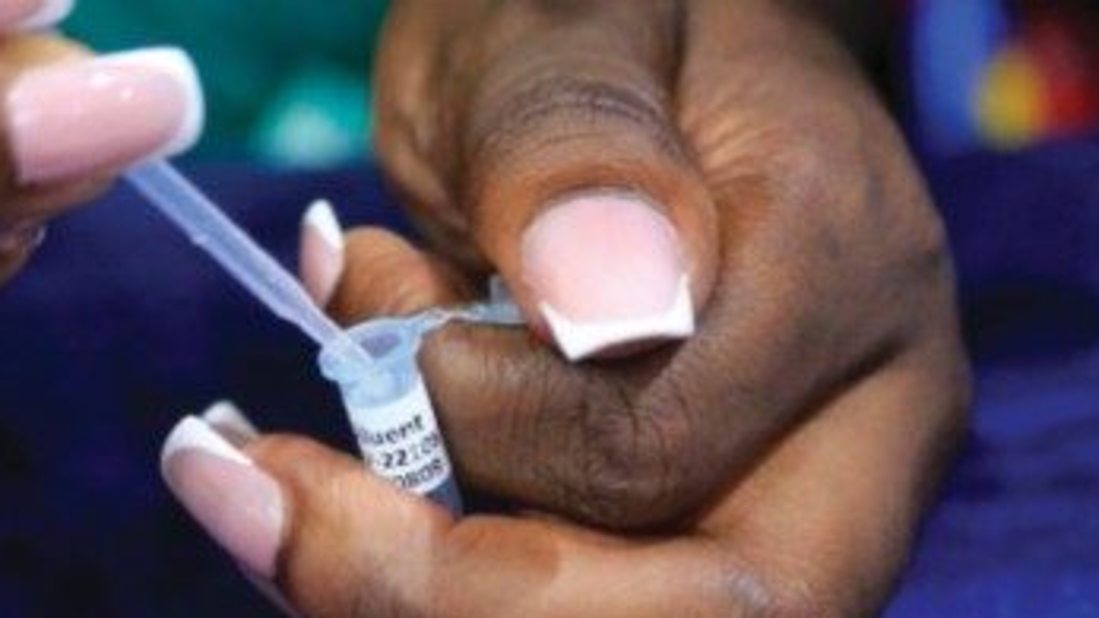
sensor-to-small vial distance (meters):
0.372
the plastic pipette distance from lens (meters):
0.373
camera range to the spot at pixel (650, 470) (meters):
0.373
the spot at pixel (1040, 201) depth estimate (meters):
0.465
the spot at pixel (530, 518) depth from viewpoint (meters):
0.381
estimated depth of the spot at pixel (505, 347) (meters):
0.376
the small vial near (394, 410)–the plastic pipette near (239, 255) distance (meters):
0.023
